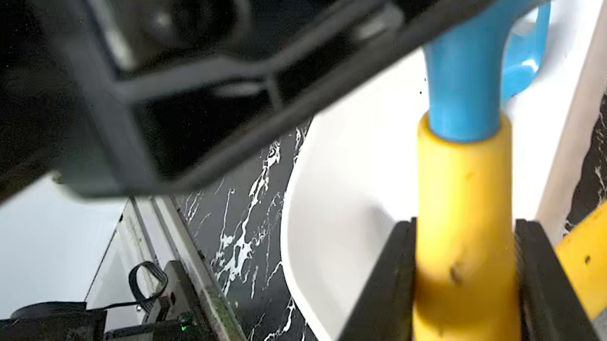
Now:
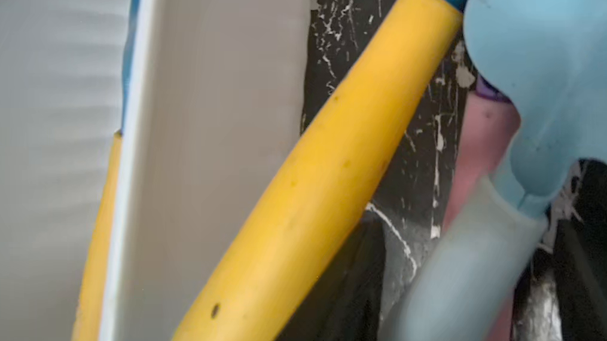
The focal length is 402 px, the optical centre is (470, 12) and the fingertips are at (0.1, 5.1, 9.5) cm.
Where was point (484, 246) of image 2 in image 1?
out of view
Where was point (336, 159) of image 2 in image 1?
out of view
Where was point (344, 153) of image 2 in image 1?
out of view
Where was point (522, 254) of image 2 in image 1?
out of view
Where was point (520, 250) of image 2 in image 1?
out of view
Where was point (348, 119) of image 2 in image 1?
out of view
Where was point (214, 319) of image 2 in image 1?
[587, 265]
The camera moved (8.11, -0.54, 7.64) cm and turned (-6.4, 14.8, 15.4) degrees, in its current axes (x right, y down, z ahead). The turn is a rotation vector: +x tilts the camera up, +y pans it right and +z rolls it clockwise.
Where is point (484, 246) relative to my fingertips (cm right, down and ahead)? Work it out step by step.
Match in image 1: out of view, so can't triangulate
Depth ≈ 8.0 cm
Right of the camera ≈ 0.3 cm
Down from the camera ≈ 4.3 cm
From the fingertips = (right, down, depth) - fingertips = (0.3, 4.3, 8.0) - (0.1, 5.1, 9.5) = (0.2, -0.8, -1.5) cm
Would the fingertips close on that exact spot? maybe
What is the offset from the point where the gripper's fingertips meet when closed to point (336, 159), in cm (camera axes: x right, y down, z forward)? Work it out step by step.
Match in image 1: out of view, so can't triangulate
Depth ≈ 9.7 cm
Right of the camera ≈ -3.2 cm
Down from the camera ≈ 3.3 cm
From the fingertips = (right, down, depth) - fingertips = (-3.2, 3.3, 9.7) - (0.1, 5.1, 9.5) = (-3.3, -1.8, 0.2) cm
Would the fingertips close on that exact spot? maybe
